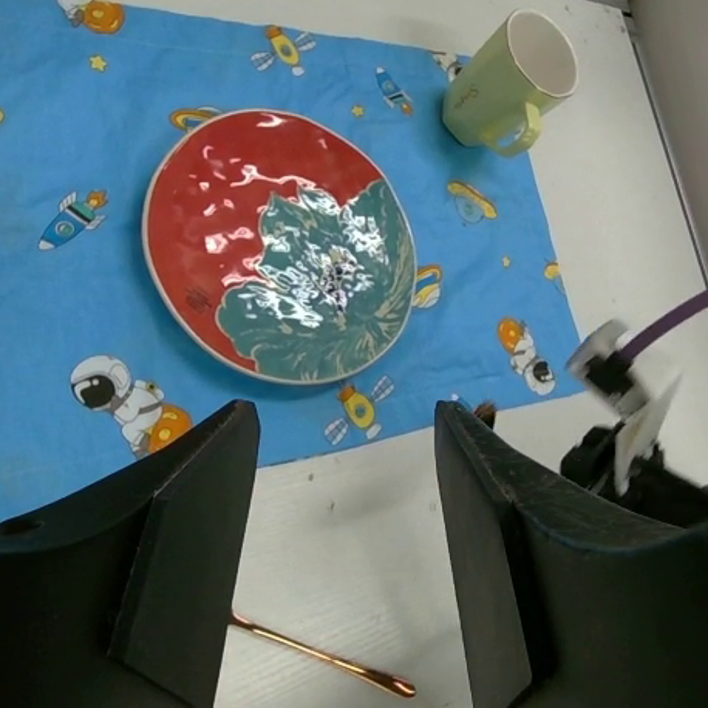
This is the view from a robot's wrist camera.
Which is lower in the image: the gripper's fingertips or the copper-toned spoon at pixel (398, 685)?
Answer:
The copper-toned spoon at pixel (398, 685)
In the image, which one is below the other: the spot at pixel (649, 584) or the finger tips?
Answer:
The spot at pixel (649, 584)
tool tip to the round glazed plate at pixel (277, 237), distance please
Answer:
13.1 in
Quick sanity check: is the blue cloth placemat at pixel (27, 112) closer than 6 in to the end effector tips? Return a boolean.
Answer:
False
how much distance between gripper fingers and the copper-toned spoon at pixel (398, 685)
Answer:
14.6 in
